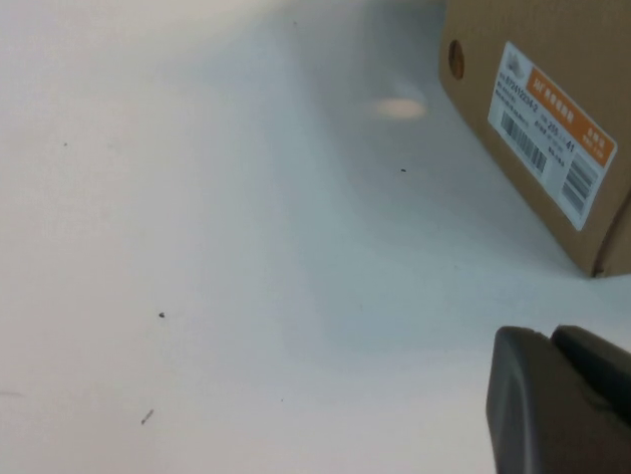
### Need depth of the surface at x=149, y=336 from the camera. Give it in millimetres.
262

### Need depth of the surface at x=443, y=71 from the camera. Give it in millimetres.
435

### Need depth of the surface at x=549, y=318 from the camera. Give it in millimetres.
281

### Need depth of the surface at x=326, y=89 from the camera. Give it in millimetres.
435

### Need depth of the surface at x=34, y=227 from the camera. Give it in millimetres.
311

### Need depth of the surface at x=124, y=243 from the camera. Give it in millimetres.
305

